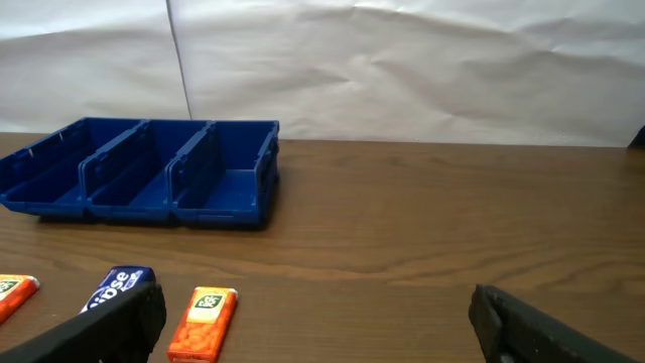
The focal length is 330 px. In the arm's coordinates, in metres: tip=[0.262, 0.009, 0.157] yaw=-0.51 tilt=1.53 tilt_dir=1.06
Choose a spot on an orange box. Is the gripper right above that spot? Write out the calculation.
Orange box: pixel (200, 333)
Where the gripper would land: below the image
Offset right in the image ≈ -0.096 m
Offset up in the image ≈ 0.087 m
Image right, in the arm's axes = (cos(yaw), sin(yaw)) = (cos(-0.51), sin(-0.51)) = (0.873, -0.488)
Image up, in the arm's axes = (-sin(yaw), cos(yaw)) = (0.488, 0.873)
Move = offset right × image right + offset up × image up = -0.096 × (0.873, -0.488) + 0.087 × (0.488, 0.873) = (-0.041, 0.123) m
Goal = tip + move = (0.262, 0.009) + (-0.041, 0.123) = (0.221, 0.132) m
Length of the move = √((-0.041)² + 0.123²) = 0.130 m
Lined up (within 0.02 m)? 0.130 ≥ 0.02, so no
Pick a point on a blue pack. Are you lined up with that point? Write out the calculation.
Blue pack: pixel (126, 276)
Where the gripper would land: below the image
Offset right in the image ≈ -0.178 m
Offset up in the image ≈ 0.136 m
Image right, in the arm's axes = (cos(yaw), sin(yaw)) = (cos(-0.51), sin(-0.51)) = (0.873, -0.488)
Image up, in the arm's axes = (-sin(yaw), cos(yaw)) = (0.488, 0.873)
Move = offset right × image right + offset up × image up = -0.178 × (0.873, -0.488) + 0.136 × (0.488, 0.873) = (-0.089, 0.206) m
Goal = tip + move = (0.262, 0.009) + (-0.089, 0.206) = (0.173, 0.215) m
Length of the move = √((-0.089)² + 0.206²) = 0.224 m
Lined up (within 0.02 m)? 0.224 ≥ 0.02, so no
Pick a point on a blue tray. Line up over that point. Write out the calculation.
Blue tray: pixel (115, 169)
Where the gripper would land: below the image
Offset right in the image ≈ -0.260 m
Offset up in the image ≈ 0.283 m
Image right, in the arm's axes = (cos(yaw), sin(yaw)) = (cos(-0.51), sin(-0.51)) = (0.873, -0.488)
Image up, in the arm's axes = (-sin(yaw), cos(yaw)) = (0.488, 0.873)
Move = offset right × image right + offset up × image up = -0.260 × (0.873, -0.488) + 0.283 × (0.488, 0.873) = (-0.089, 0.374) m
Goal = tip + move = (0.262, 0.009) + (-0.089, 0.374) = (0.173, 0.383) m
Length of the move = √((-0.089)² + 0.374²) = 0.384 m
Lined up already (within 0.02 m)? 0.384 ≥ 0.02, so no
